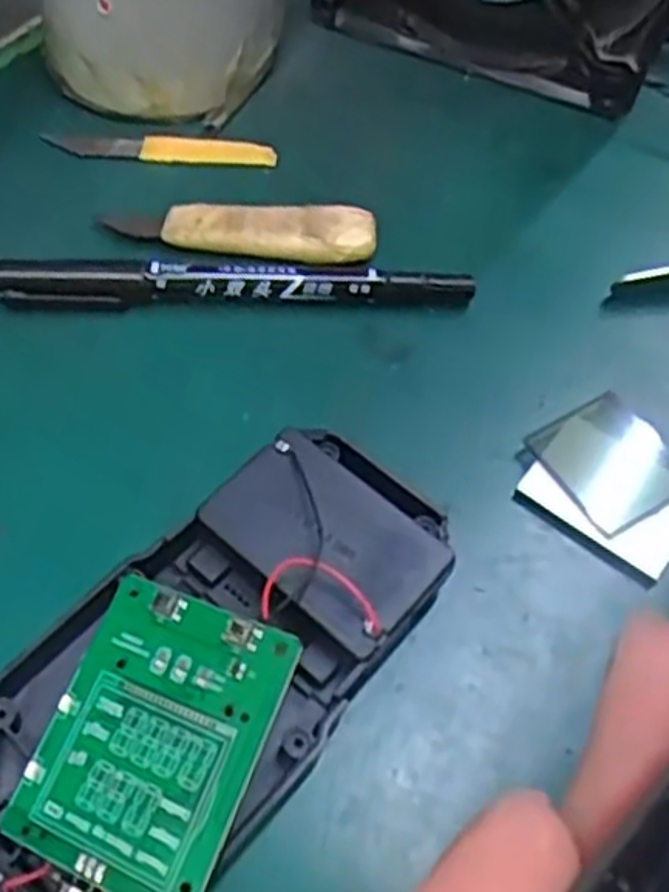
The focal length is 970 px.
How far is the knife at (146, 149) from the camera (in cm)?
31.7
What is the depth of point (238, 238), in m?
0.285
